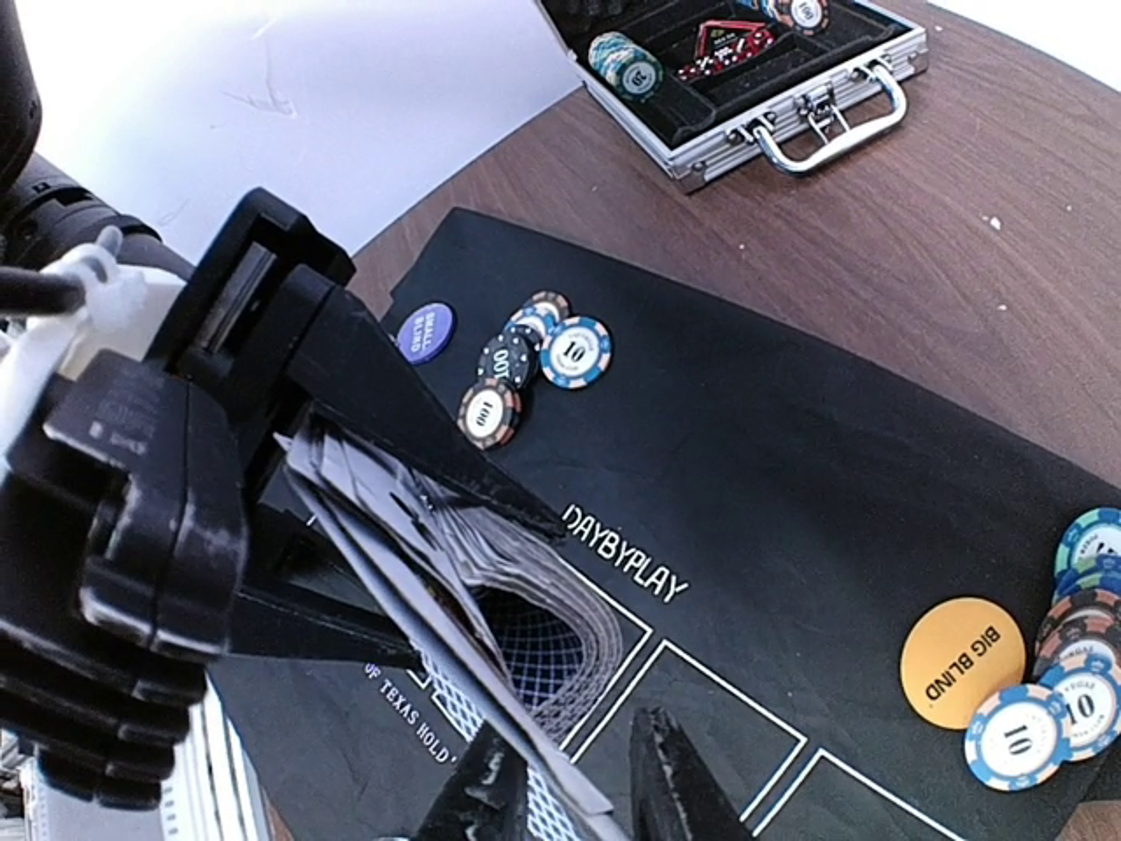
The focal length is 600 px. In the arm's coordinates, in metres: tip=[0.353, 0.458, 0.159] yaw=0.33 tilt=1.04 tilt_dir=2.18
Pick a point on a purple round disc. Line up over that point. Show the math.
Purple round disc: at (426, 332)
Where the gripper would land: (578, 735)
Error right in the image ≈ -0.167 m
Error up in the image ≈ 0.253 m
Image right, in the arm's axes = (cos(yaw), sin(yaw)) = (cos(0.33), sin(0.33)) = (0.946, 0.324)
Image up, in the arm's axes = (-sin(yaw), cos(yaw)) = (-0.324, 0.946)
Move = error right · image right + error up · image up = -0.167 · (0.946, 0.324) + 0.253 · (-0.324, 0.946) = (-0.240, 0.185) m
New position = tip + move = (0.353, 0.458) + (-0.240, 0.185) = (0.113, 0.643) m
Distance to move = √((-0.240)² + 0.185²) = 0.303 m
Lined up before the move (within 0.02 m)? 0.303 ≥ 0.02, so no
